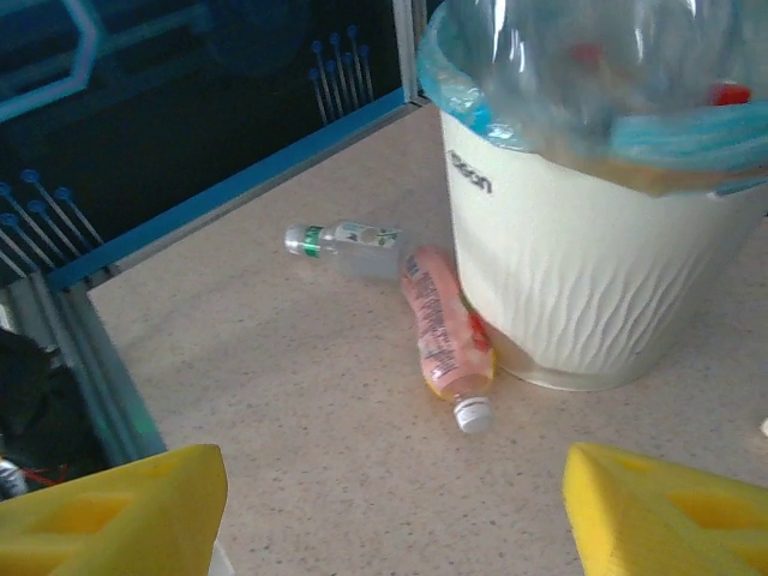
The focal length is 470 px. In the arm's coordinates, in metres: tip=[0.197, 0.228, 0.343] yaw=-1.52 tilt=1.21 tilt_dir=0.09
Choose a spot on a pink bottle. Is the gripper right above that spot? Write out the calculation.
Pink bottle: at (444, 324)
Going straight down, the gripper lands: below the picture
Gap right in the picture ≈ 0.022 m
Gap up in the picture ≈ 0.245 m
Picture right, in the arm's axes = (cos(yaw), sin(yaw)) = (cos(-1.52), sin(-1.52)) = (0.051, -0.999)
Picture up, in the arm's axes = (-sin(yaw), cos(yaw)) = (0.999, 0.051)
Move = gap right * picture right + gap up * picture up = 0.022 * (0.051, -0.999) + 0.245 * (0.999, 0.051) = (0.246, -0.009) m
Target = tip + move = (0.197, 0.228) + (0.246, -0.009) = (0.443, 0.219) m
Length of the move = sqrt(0.246^2 + (-0.009)^2) = 0.246 m
Lined up (within 0.02 m)? 0.246 >= 0.02, so no
